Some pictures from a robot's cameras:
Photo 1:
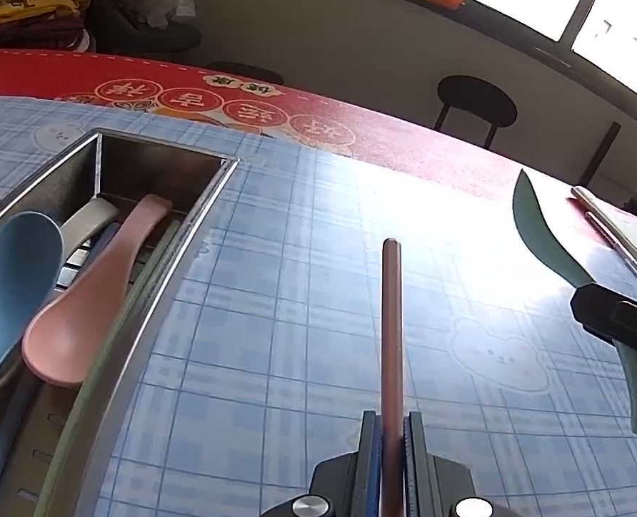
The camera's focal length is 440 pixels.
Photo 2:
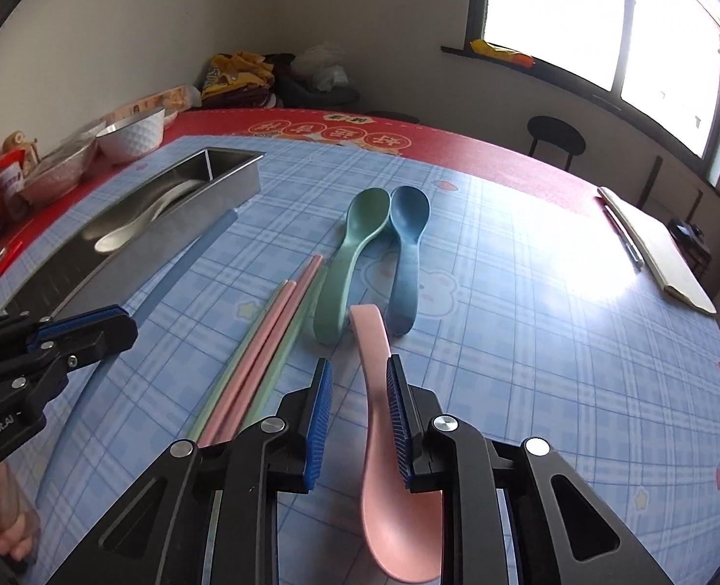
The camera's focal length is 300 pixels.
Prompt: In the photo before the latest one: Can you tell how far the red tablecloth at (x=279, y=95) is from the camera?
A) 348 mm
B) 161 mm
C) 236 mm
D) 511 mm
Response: D

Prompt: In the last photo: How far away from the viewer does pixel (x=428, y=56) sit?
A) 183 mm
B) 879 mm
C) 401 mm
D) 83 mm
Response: B

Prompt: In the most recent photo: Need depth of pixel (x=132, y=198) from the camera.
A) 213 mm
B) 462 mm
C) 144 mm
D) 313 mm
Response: A

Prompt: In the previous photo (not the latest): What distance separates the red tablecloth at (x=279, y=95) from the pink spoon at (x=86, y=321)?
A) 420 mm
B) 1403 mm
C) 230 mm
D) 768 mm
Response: A

